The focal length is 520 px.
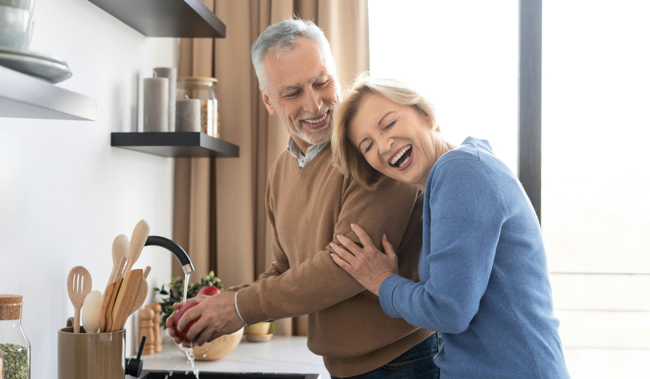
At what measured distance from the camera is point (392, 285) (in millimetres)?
1135

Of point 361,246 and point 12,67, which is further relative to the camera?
point 361,246

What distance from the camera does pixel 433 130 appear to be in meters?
1.23

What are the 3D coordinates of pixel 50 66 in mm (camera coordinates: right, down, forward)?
(-381, -171, 723)

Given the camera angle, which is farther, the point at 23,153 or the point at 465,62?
the point at 465,62

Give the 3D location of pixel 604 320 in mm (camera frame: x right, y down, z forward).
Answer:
(1353, 633, 2523)

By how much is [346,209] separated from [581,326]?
1.84m

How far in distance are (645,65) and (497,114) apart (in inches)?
27.7

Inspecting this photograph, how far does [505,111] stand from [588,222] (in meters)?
0.65

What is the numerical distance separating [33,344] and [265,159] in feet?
4.14

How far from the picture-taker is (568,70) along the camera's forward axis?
240 centimetres

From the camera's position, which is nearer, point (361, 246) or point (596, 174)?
point (361, 246)

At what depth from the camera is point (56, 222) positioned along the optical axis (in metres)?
1.34

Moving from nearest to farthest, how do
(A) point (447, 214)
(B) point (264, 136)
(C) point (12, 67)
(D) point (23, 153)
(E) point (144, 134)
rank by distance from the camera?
(C) point (12, 67) → (A) point (447, 214) → (D) point (23, 153) → (E) point (144, 134) → (B) point (264, 136)

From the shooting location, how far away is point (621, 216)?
2426 mm

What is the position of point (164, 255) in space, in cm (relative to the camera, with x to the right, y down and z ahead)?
(-65, 26, 210)

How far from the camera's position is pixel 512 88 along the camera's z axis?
95.3 inches

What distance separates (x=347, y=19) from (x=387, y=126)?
4.13 feet

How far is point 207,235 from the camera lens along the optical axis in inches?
89.2

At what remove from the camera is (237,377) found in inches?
60.1

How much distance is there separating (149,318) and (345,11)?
151 centimetres

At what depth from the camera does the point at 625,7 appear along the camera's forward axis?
2.37 metres

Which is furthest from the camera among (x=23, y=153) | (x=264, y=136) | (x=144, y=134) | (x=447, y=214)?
(x=264, y=136)
